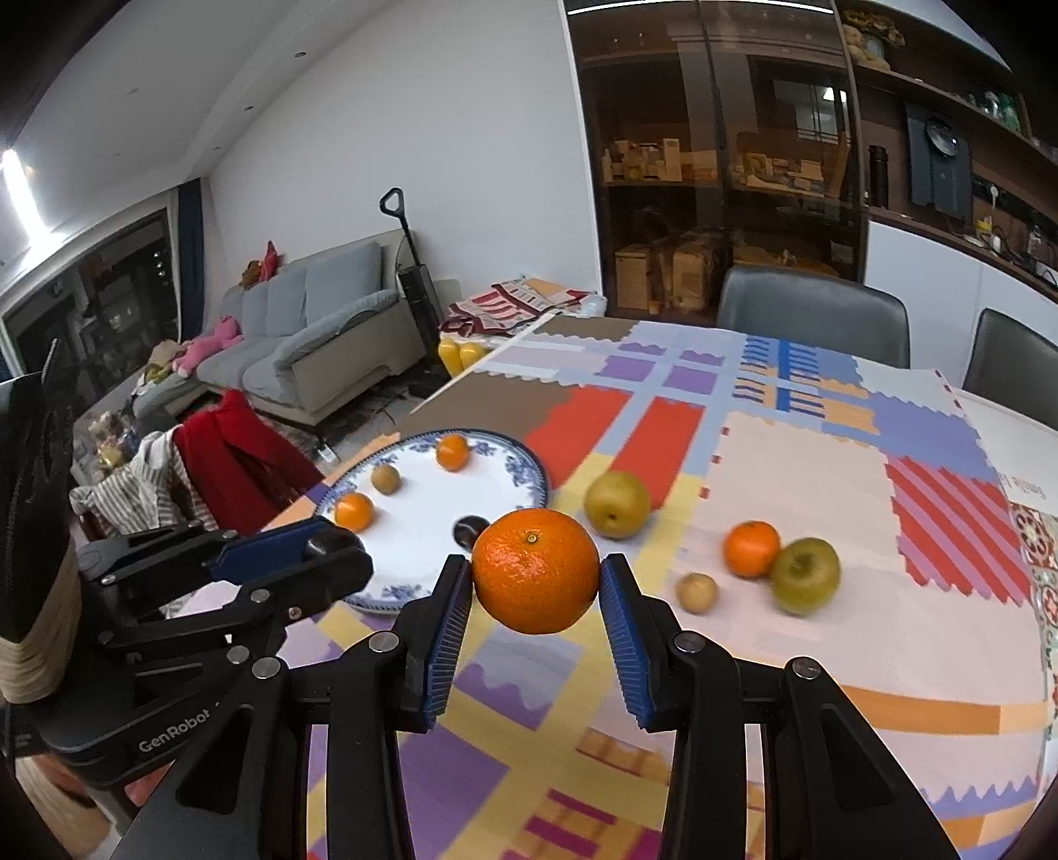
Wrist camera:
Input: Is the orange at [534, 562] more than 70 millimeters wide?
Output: No.
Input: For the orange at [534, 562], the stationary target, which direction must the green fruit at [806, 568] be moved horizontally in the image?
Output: Left.
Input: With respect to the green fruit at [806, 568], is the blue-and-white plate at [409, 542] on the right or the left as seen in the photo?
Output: Left.
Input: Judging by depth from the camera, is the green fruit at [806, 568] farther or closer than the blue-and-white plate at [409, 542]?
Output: Closer.
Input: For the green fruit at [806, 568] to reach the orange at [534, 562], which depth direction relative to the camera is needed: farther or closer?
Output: Closer.
